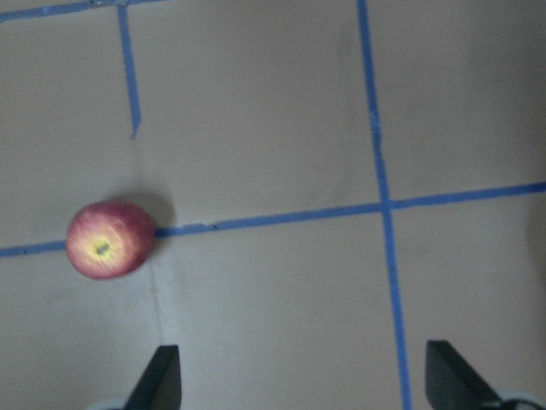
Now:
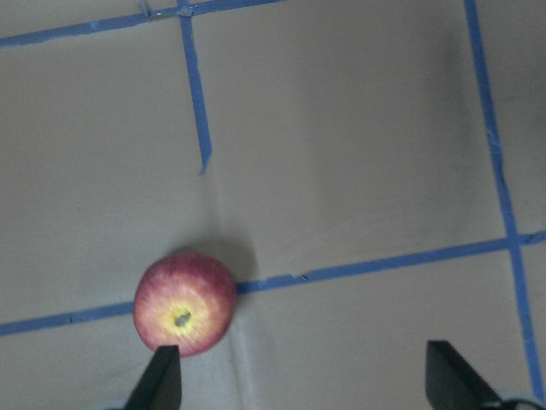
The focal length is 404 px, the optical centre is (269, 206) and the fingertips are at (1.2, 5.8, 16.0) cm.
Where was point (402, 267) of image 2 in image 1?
[294, 222]
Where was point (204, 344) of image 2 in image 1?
[119, 269]
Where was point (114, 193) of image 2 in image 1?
[59, 150]
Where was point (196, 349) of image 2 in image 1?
[113, 273]
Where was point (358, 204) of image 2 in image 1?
[261, 168]
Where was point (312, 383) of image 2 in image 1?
[216, 311]
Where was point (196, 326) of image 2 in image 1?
[112, 255]
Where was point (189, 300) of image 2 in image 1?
[107, 234]
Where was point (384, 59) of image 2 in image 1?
[287, 49]
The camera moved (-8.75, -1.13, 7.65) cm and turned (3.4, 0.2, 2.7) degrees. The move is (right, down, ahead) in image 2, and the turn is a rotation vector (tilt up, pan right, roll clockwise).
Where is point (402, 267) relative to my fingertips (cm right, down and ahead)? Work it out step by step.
Same point in image 1: (294, 222)
Lens distortion: small
Without the rotation = (294, 222) rotated by (-3.4, -0.2, -2.7) degrees = (294, 245)
Shift in x = 294 - 402 = -108 px
Pixels from centre = 294 - 269 = 25 px
Depth = (focal length × move right - pixels from centre × move ahead) / shift = (404 × (-8.75) - 25 × 7.65) / (-108) = (-3535 - 191.25) / (-108) = -3726.25 / (-108) = 34.5 cm
Right of the camera = (x - centre x) × depth / focal length = (402 - 269) × 34.5 / 404 = 11.4 cm
Down from the camera = (y - centre y) × depth / focal length = (267 - 206) × 34.5 / 404 = 5.2 cm
Offset = (right, down, depth) - fingertips = (11.4, 5.2, 34.5) - (1.2, 5.8, 16.0) = (10.2, -0.6, 18.5) cm
Between the fingers? no
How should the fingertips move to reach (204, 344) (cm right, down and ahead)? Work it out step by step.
Same point in image 1: (119, 269)
Lens distortion: small
Without the rotation = (119, 269) rotated by (-3.4, -0.2, -2.7) degrees = (119, 301)
Shift in x = 119 - 204 = -85 px
Pixels from centre = 119 - 269 = -150 px
Depth = (focal length × move right - pixels from centre × move ahead) / shift = (404 × (-8.75) - (-150) × 7.65) / (-85) = (-3535 - (-1147.5)) / (-85) = -2387.5 / (-85) = 28.1 cm
Right of the camera = (x - centre x) × depth / focal length = (204 - 269) × 28.1 / 404 = -4.5 cm
Down from the camera = (y - centre y) × depth / focal length = (344 - 206) × 28.1 / 404 = 9.6 cm
Offset = (right, down, depth) - fingertips = (-4.5, 9.6, 28.1) - (1.2, 5.8, 16.0) = (-5.7, 3.8, 12.1) cm
Between the fingers? no
